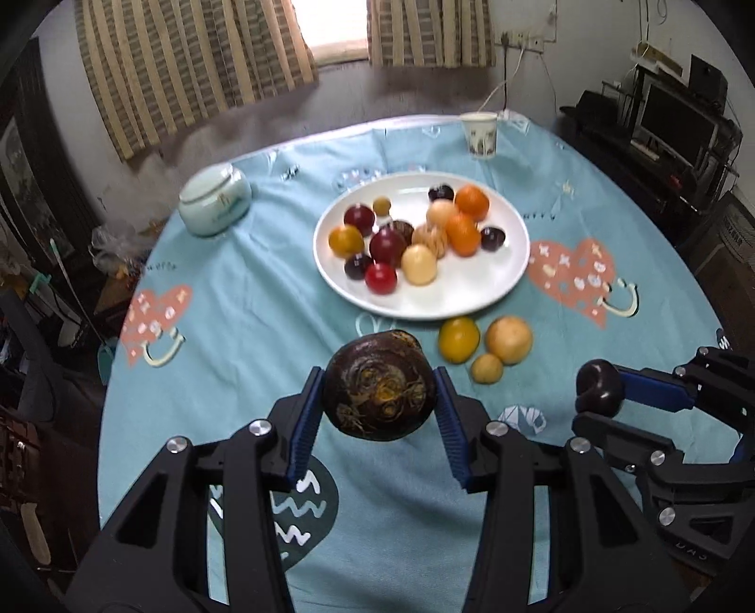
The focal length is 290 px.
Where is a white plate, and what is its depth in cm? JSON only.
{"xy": [491, 283], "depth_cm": 29.6}
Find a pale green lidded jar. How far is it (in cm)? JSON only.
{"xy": [215, 201], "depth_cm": 38.8}
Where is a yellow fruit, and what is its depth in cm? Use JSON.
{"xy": [459, 340], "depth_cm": 24.3}
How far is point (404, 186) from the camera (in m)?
0.402
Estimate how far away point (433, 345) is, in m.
0.271
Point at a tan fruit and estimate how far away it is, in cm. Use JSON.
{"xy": [508, 340], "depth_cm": 23.7}
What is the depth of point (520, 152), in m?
0.478
